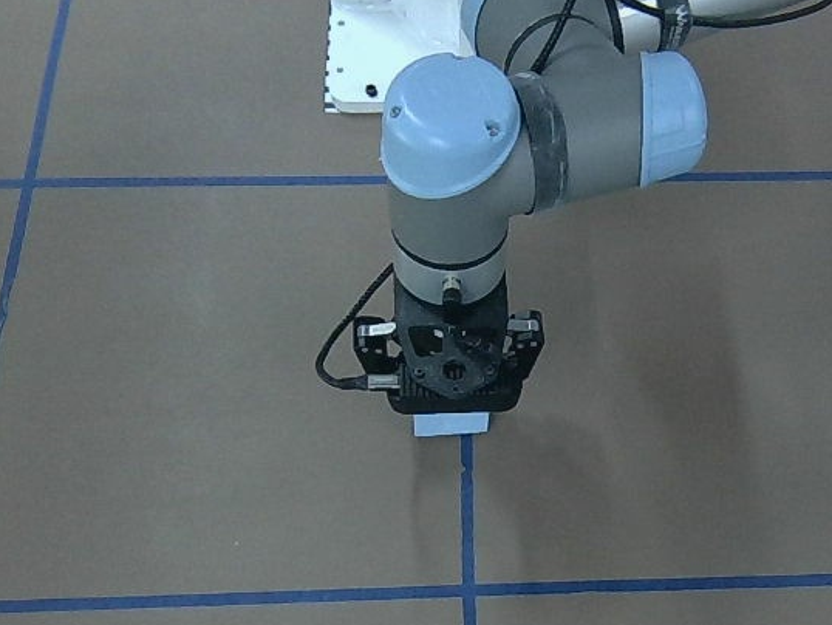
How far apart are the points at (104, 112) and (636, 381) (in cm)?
56.6
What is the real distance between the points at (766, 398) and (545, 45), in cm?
37.8
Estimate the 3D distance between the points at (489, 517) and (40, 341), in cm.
41.2
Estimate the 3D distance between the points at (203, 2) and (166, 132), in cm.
16.5
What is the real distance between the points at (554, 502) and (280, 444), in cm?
23.0
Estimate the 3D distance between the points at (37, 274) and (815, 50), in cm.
77.3
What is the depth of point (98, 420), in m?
0.879
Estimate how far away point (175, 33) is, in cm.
105.3
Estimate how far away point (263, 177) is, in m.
0.985
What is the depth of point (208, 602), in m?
0.818
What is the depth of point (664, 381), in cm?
92.1
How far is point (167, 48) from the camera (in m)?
1.043
